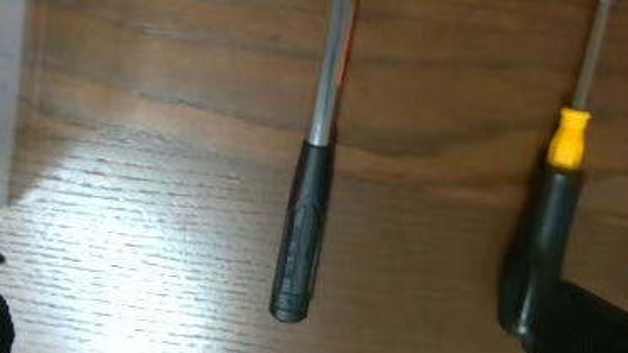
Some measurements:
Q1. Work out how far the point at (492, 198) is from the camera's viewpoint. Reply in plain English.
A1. The point at (492, 198) appears at a camera distance of 243 mm.

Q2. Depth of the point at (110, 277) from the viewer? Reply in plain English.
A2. The depth of the point at (110, 277) is 241 mm.

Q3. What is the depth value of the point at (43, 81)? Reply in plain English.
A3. Measured from the camera, the point at (43, 81) is 209 mm away.

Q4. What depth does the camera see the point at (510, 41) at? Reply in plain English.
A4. The camera depth at the point at (510, 41) is 220 mm.

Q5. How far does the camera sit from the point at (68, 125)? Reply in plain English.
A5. Measured from the camera, the point at (68, 125) is 216 mm away.

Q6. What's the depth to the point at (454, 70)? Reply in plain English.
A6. The point at (454, 70) is at a depth of 222 mm.

